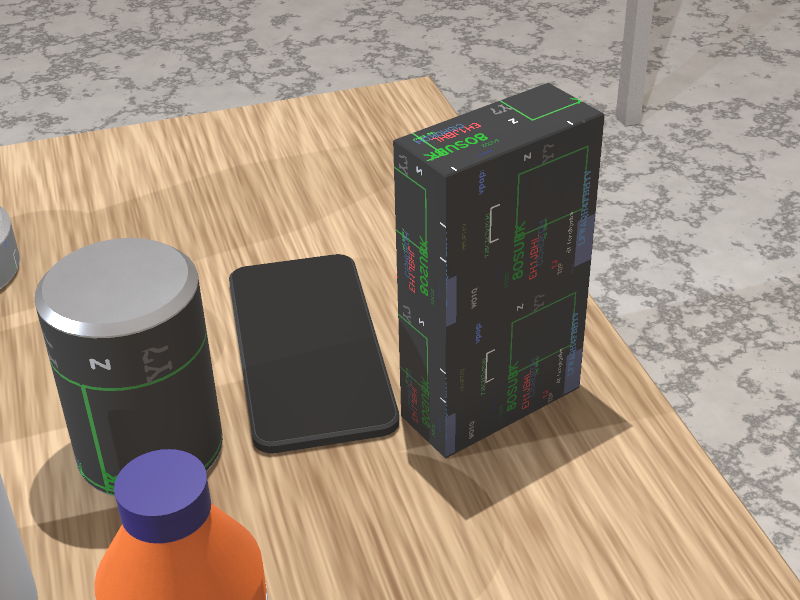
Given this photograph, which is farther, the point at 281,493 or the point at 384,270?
the point at 384,270

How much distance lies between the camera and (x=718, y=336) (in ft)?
5.807

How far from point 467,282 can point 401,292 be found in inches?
1.70

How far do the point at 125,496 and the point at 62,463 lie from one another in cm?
23.8

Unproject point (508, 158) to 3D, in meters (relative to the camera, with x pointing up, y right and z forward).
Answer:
(0.062, 0.047, 0.519)

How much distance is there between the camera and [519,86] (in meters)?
2.413

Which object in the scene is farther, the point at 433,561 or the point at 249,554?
the point at 433,561

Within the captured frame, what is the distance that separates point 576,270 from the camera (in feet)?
1.933

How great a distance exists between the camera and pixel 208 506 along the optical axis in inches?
15.54

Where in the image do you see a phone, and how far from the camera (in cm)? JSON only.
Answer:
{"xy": [310, 355], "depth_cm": 65.8}

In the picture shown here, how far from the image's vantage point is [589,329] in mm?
684

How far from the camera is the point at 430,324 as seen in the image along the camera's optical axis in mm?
563

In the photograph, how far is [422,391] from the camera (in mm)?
596

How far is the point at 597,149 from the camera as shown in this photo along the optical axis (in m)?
0.552

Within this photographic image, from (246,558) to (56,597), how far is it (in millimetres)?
170

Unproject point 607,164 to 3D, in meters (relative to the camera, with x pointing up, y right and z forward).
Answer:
(0.246, 0.376, 2.166)

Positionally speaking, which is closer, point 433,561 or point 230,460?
point 433,561

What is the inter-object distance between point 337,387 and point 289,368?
0.031 metres
